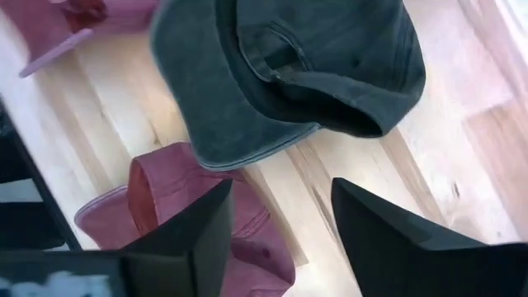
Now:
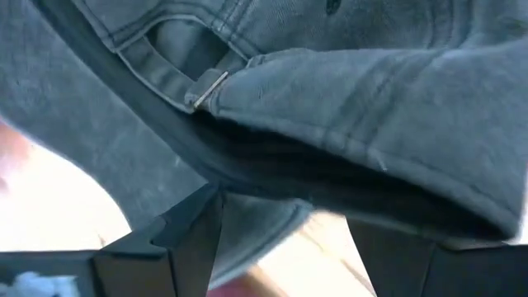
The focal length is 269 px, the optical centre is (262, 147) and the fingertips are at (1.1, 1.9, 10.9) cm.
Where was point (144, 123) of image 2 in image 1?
[233, 77]
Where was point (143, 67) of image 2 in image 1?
[248, 49]
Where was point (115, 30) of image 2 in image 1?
[245, 25]
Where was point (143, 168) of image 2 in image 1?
[217, 100]
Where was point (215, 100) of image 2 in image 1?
[290, 78]
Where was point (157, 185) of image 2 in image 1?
[223, 113]
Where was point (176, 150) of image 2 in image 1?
[245, 95]
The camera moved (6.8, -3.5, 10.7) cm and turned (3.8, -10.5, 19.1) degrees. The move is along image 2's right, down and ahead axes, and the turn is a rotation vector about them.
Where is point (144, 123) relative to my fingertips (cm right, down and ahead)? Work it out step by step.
In image 1: (233, 77)
Lens distortion: small
Corrected for the turn = (233, 77) rotated by (-3.8, 10.5, -19.1) degrees = (264, 101)
Disparity in x = 264 − 144 = 120 px
Pixels from centre = 264 − 262 = 2 px
Depth = (focal length × move right − pixels from centre × move ahead) ÷ disparity = (269 × 6.8 − 2 × 10.7) ÷ 120 = (1829.2 − 21.4) ÷ 120 = 1807.8 ÷ 120 = 15.1 cm
Right of the camera = (x − centre x) × depth ÷ focal length = (144 − 262) × 15.1 ÷ 269 = -6.6 cm
Down from the camera = (y − centre y) × depth ÷ focal length = (123 − 147) × 15.1 ÷ 269 = -1.3 cm
From the fingertips = (right, down, depth) − fingertips = (-6.6, -1.3, 15.1) − (1.1, 1.9, 10.9) = (-7.7, -3.2, 4.2) cm
Is that point where the fingertips would close? no
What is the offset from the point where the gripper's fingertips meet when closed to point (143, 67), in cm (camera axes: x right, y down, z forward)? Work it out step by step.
In image 1: (248, 49)
Lens distortion: small
Corrected for the turn = (248, 49) rotated by (-3.8, 10.5, -19.1) degrees = (269, 70)
Disparity in x = 269 − 143 = 126 px
Pixels from centre = 269 − 262 = 7 px
Depth = (focal length × move right − pixels from centre × move ahead) ÷ disparity = (269 × 6.8 − 7 × 10.7) ÷ 126 = (1829.2 − 74.9) ÷ 126 = 1754.3 ÷ 126 = 13.9 cm
Right of the camera = (x − centre x) × depth ÷ focal length = (143 − 262) × 13.9 ÷ 269 = -6.1 cm
Down from the camera = (y − centre y) × depth ÷ focal length = (67 − 147) × 13.9 ÷ 269 = -4.1 cm
From the fingertips = (right, down, depth) − fingertips = (-6.1, -4.1, 13.9) − (1.1, 1.9, 10.9) = (-7.2, -6.0, 3.0) cm
Is that point where the fingertips would close? no
